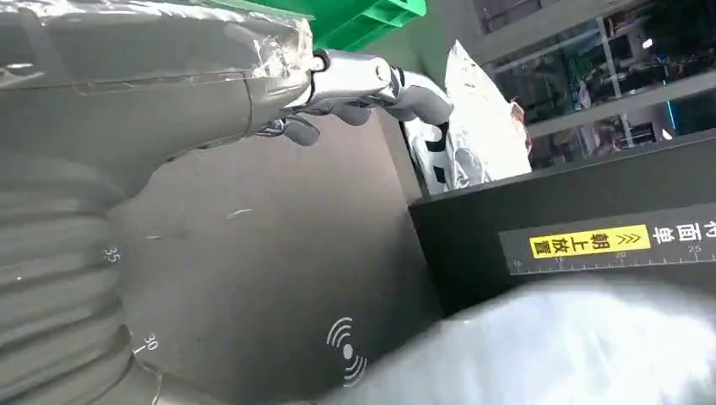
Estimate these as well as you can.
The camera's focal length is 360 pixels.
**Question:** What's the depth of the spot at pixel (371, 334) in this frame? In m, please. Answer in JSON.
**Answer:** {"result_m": 0.31}

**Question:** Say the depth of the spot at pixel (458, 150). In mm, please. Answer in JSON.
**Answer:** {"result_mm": 471}

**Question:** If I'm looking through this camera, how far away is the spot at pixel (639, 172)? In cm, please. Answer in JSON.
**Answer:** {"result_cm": 28}

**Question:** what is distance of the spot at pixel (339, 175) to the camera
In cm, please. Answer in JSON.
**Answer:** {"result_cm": 33}

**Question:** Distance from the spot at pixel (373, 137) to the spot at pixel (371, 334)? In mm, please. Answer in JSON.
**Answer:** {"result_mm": 198}

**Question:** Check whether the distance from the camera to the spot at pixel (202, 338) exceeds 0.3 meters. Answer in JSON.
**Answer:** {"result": false}

